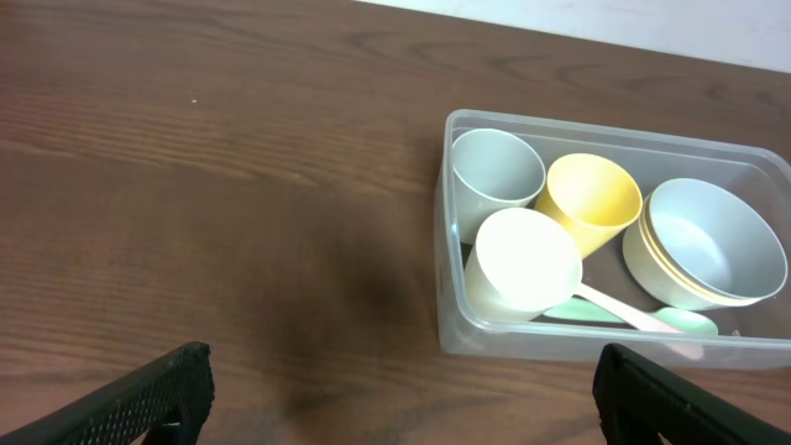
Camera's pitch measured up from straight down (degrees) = 34
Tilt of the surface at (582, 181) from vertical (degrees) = 37
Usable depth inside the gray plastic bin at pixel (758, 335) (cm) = 10
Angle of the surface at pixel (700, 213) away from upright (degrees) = 11
